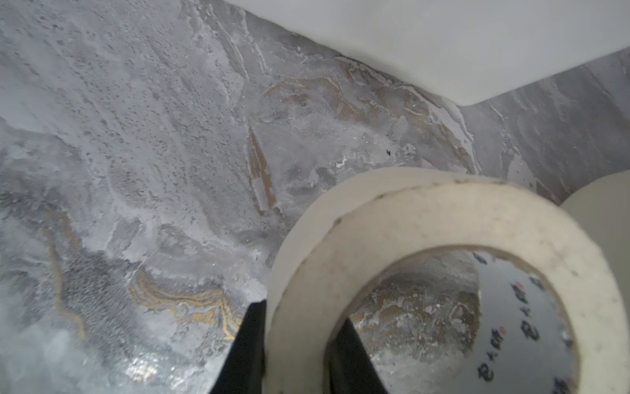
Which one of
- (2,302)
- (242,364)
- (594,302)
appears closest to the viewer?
(242,364)

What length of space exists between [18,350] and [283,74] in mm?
204

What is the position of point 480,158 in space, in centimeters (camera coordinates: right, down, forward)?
(11.6, -2.7, 19.0)

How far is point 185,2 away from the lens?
0.152 m

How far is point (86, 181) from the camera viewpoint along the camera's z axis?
0.460 ft

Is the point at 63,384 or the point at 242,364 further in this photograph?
the point at 63,384

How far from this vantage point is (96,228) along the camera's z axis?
141 mm

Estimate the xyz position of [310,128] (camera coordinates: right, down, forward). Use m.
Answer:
(-0.003, -0.042, 0.166)

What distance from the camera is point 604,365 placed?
0.089m

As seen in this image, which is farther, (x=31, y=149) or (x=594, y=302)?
(x=31, y=149)

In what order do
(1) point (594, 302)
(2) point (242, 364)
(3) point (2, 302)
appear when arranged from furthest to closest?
(3) point (2, 302) → (1) point (594, 302) → (2) point (242, 364)

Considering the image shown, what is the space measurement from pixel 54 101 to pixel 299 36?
0.499 feet

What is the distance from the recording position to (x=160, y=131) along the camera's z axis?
0.486ft

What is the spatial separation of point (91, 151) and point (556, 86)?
324 mm

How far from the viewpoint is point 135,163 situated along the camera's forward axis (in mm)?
145

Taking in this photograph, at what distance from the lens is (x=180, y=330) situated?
150 millimetres

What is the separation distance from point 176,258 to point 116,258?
0.032 m

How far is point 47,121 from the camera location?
0.447ft

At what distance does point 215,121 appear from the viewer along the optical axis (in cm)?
15.4

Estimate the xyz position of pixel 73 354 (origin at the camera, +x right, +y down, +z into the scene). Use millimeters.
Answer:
(-130, 79, 139)

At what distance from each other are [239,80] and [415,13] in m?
0.103

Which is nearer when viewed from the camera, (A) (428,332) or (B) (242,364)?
(B) (242,364)

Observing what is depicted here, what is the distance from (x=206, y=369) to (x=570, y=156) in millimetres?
282
